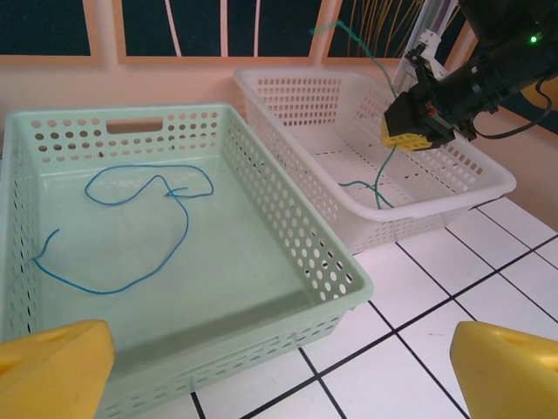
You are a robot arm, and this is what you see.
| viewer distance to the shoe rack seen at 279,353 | Not in frame |
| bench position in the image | Can't see any bench |
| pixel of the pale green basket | 70,116 |
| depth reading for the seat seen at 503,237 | Not visible |
